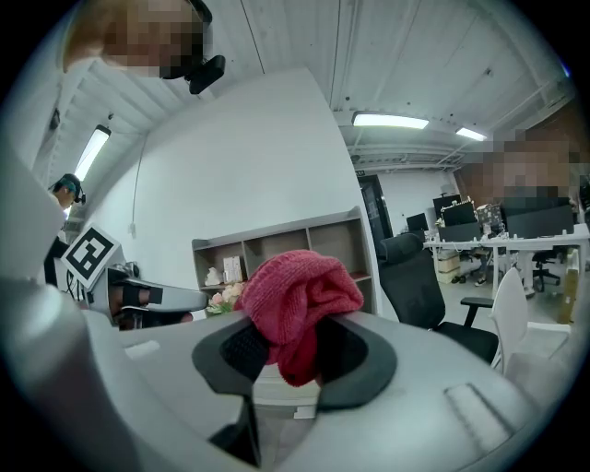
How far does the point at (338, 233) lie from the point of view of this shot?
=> It's about 727 millimeters away.
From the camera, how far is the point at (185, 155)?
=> Around 878 millimeters.
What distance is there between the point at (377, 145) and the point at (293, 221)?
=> The distance is about 2888 millimeters.
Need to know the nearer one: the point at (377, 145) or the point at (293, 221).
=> The point at (293, 221) is closer.
